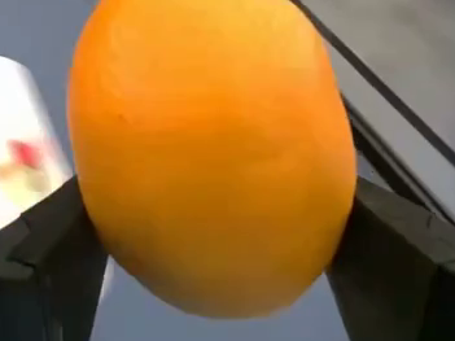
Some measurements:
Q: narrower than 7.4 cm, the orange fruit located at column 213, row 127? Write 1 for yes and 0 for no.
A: 1
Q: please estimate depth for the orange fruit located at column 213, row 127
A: Somewhere near 2.6 in.
